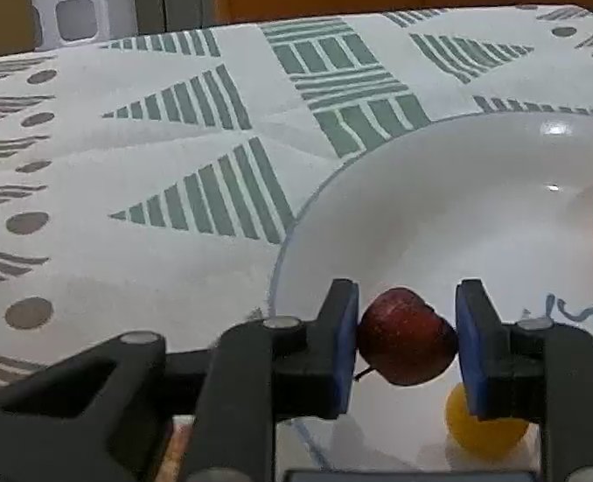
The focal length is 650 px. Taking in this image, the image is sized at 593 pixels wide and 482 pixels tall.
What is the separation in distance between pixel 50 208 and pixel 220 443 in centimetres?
21.6

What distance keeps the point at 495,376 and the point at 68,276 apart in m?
0.181

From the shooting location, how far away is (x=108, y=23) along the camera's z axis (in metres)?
1.526

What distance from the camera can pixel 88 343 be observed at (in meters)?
0.216

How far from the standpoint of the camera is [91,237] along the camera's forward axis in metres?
0.252

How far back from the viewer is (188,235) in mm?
253

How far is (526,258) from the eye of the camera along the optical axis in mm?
238

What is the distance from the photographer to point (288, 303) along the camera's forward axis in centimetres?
18.7

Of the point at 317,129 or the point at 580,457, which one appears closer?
the point at 580,457

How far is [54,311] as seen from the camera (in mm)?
224

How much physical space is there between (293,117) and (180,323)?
0.438 ft

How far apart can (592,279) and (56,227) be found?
0.696 ft

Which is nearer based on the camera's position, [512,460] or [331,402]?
[331,402]

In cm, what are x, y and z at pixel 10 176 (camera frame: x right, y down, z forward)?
(-13.5, -2.5, 28.3)

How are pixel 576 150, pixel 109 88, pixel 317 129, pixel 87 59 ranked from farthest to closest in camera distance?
1. pixel 87 59
2. pixel 109 88
3. pixel 317 129
4. pixel 576 150

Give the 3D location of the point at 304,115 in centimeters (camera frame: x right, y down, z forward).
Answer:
(0.4, -6.2, 31.7)

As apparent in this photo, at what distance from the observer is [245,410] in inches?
3.18

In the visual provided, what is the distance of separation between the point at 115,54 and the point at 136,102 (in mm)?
62

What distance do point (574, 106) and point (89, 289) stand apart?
25.8 cm

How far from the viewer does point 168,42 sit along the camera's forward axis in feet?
1.260

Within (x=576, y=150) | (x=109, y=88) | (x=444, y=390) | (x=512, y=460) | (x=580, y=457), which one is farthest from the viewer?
(x=109, y=88)

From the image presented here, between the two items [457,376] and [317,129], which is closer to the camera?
[457,376]

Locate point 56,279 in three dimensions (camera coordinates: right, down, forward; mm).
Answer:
(-91, 17, 235)
